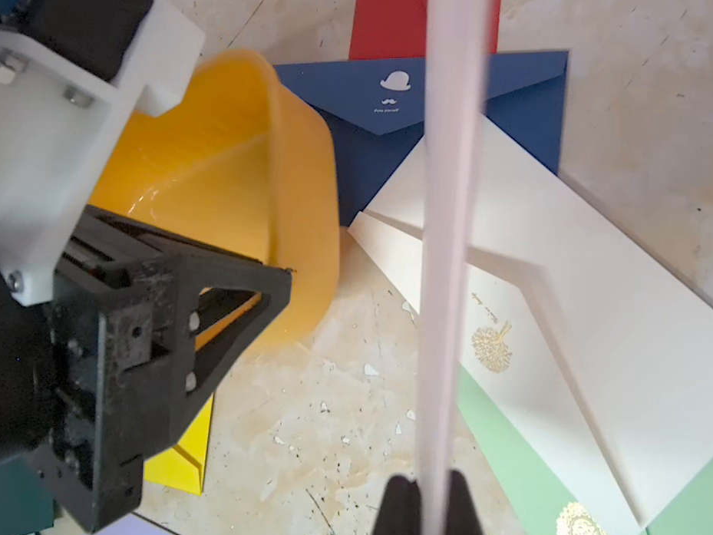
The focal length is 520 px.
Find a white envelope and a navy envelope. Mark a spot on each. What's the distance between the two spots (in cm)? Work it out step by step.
White envelope: at (661, 374), depth ≈ 25.4 cm
Navy envelope: at (364, 97), depth ≈ 35.4 cm
Difference across the image ≈ 21.6 cm
Depth difference = 35.4 - 25.4 = 10.0 cm
Straight-line distance = √(difference across the image² + depth difference²) = √(21.6² + 10.0²) = 23.8 cm
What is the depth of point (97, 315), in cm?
14.4
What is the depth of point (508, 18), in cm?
33.4
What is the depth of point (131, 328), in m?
0.154
